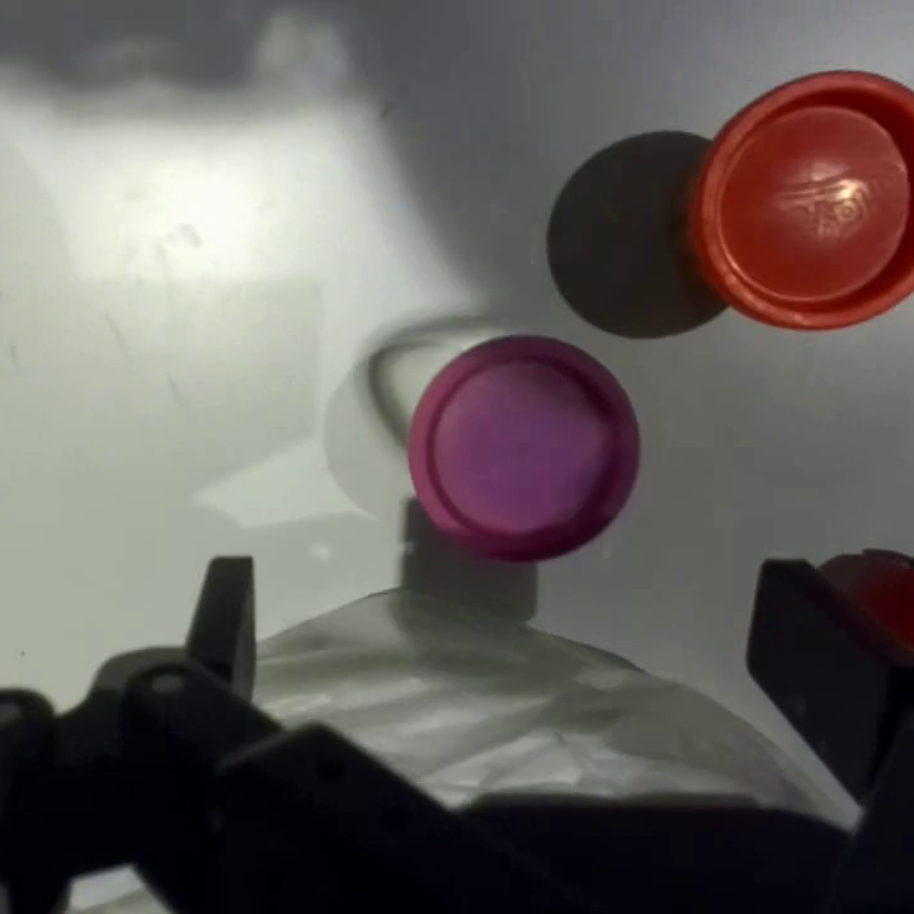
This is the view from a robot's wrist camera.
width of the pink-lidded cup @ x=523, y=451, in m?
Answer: 0.050 m
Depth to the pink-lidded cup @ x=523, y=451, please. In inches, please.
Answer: 8.2 in
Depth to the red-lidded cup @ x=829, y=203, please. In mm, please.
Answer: 193 mm
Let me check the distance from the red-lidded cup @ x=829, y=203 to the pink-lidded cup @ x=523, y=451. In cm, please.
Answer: 8.0 cm
